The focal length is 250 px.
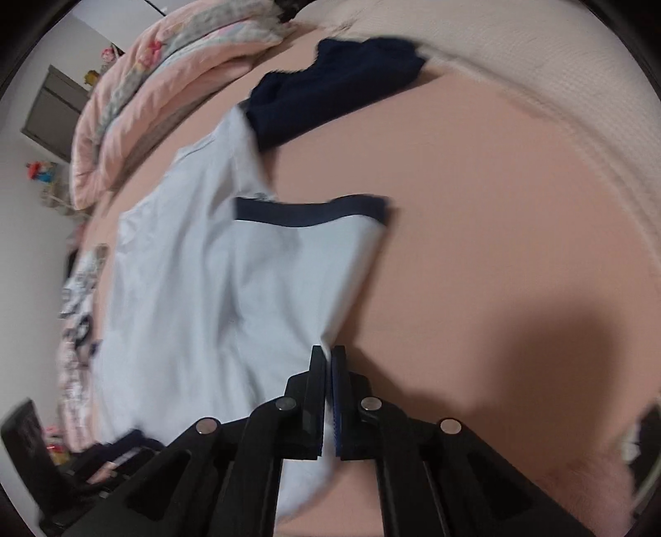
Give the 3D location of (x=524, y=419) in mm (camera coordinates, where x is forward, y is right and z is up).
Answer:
(75, 83, -55)

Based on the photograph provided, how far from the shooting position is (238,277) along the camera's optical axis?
0.520ft

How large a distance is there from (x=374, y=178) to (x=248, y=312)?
0.111 m

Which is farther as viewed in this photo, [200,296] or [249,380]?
[200,296]

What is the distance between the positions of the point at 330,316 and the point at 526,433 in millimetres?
109

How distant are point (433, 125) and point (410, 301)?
0.395 ft

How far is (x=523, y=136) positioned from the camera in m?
0.103

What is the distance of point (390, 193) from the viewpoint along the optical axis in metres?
0.135

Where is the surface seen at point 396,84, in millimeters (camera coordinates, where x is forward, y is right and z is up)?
(156, 55, 169)

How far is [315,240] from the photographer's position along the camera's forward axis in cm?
14.1

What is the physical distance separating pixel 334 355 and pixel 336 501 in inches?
3.16

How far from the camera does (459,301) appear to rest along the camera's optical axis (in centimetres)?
10.4

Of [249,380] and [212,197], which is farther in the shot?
[212,197]

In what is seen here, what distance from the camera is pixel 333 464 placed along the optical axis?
0.105 meters

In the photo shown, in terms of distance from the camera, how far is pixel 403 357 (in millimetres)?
108

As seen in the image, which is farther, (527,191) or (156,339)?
(156,339)

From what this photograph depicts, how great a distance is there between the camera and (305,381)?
94mm
